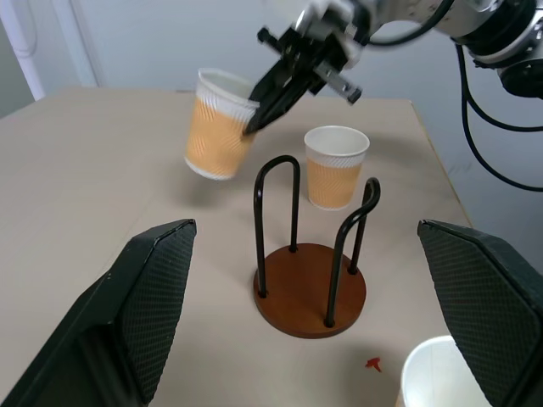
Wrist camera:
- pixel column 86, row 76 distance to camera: 0.884 meters
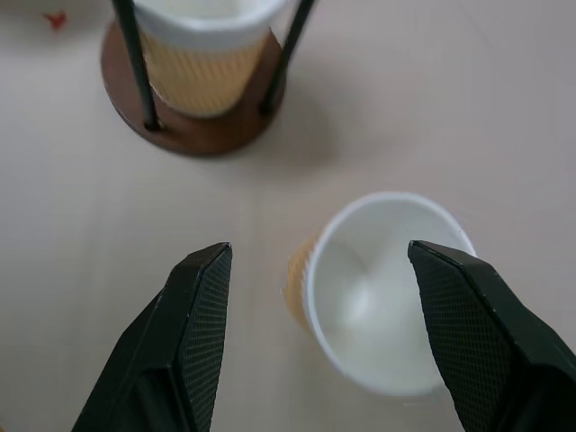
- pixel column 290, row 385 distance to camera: 0.196 meters
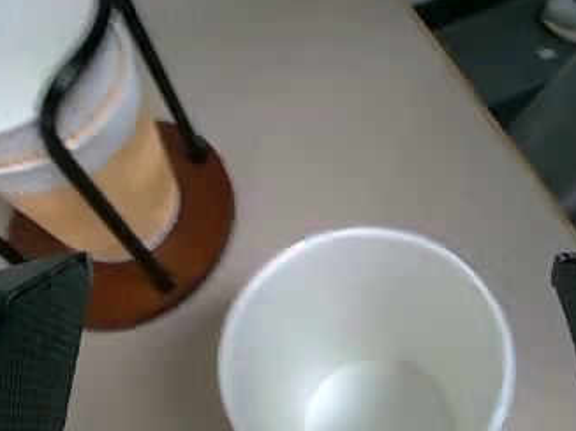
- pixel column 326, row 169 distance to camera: 0.313 meters
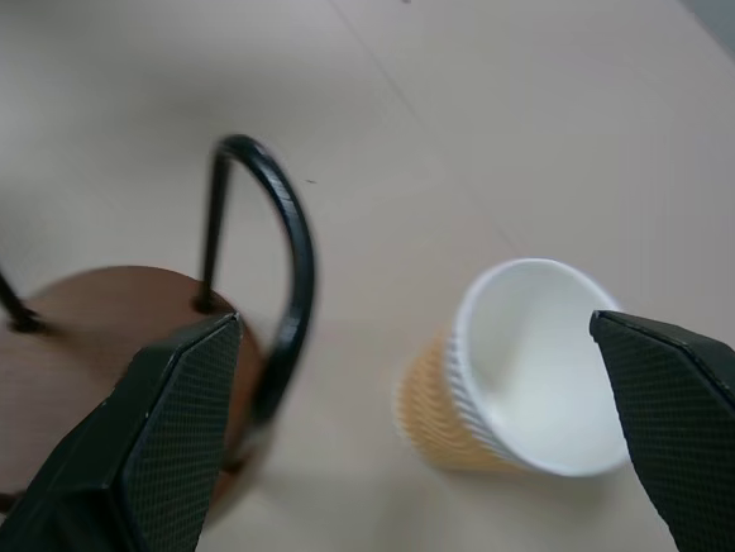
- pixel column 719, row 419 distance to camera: 0.066 meters
